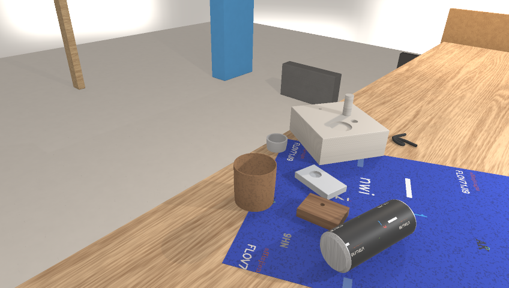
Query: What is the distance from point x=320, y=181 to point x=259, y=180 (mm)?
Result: 135
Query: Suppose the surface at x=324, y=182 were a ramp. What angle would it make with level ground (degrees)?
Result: 0
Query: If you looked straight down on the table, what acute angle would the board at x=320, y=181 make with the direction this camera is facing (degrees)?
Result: 36
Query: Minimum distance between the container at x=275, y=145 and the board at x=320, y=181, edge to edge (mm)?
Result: 79
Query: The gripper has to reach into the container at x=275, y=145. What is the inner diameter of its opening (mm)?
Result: 36
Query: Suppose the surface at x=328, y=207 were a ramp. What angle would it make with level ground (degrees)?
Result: 0
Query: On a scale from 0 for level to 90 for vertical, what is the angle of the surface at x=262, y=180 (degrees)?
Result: 90
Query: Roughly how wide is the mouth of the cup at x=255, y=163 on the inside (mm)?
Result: 64
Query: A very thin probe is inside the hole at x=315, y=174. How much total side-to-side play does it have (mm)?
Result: 22
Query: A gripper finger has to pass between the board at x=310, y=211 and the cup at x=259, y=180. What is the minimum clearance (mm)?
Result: 43
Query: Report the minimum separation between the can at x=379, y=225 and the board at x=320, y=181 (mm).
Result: 80
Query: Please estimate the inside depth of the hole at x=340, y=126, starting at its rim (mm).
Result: 4
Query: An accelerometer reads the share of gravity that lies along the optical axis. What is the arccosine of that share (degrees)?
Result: 61
